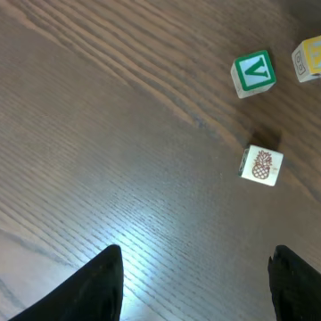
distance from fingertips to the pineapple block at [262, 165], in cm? 17.0 cm
